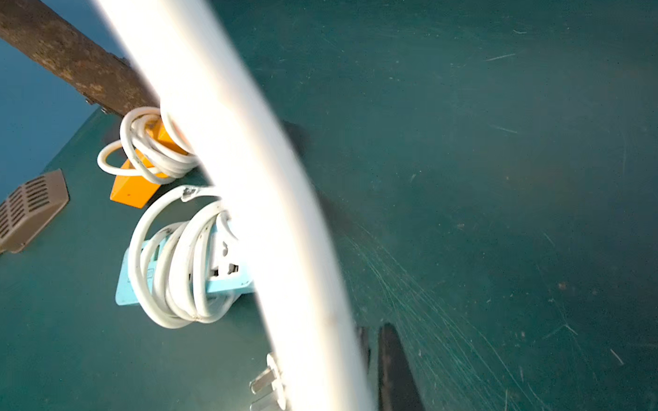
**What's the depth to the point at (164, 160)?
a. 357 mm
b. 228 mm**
a.

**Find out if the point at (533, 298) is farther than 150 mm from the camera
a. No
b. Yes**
b.

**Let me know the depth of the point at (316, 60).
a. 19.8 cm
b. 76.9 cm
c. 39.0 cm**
c.

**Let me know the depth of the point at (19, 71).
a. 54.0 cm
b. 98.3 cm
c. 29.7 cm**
a.

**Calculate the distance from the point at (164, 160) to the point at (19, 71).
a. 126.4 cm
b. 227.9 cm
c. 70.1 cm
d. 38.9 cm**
d.

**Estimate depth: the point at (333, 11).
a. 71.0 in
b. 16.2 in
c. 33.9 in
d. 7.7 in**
b.

